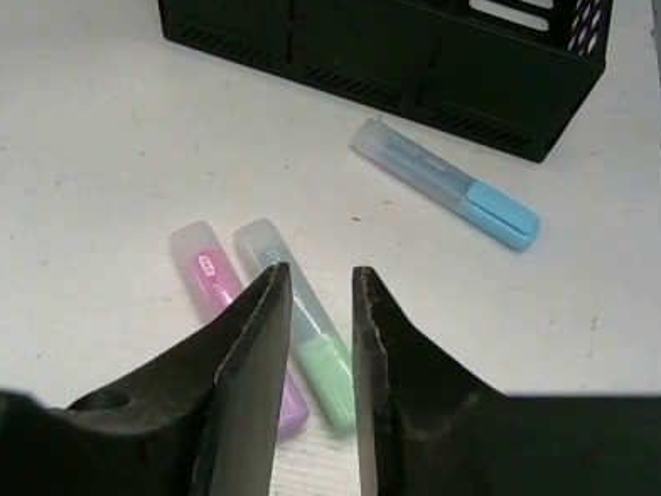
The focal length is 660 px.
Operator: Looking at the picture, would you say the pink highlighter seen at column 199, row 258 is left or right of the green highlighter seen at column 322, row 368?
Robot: left
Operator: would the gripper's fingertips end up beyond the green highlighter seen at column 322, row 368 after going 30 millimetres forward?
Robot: no
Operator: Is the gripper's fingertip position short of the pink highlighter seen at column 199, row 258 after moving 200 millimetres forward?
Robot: no
